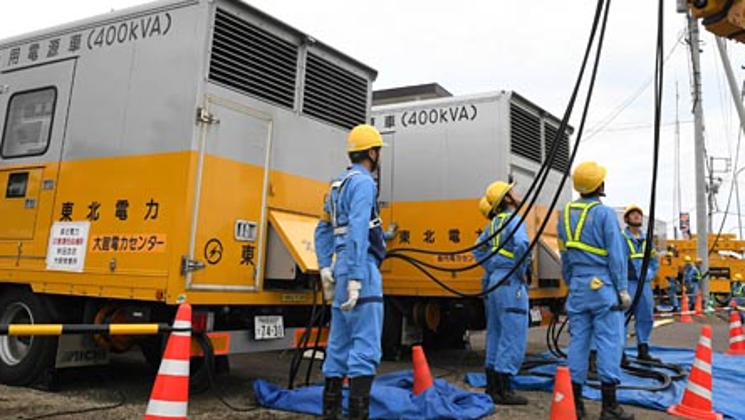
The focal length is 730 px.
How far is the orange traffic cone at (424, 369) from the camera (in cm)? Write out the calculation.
Opposite edges: (419, 344), (420, 394)
Physical size ≈ 39.2 cm
Apparent size = √((420 − 419)² + (394 − 344)²) = 50 px
Distance from the camera = focal length × physical size / apparent size = 730 × 39.2 / 50 = 572.3 cm
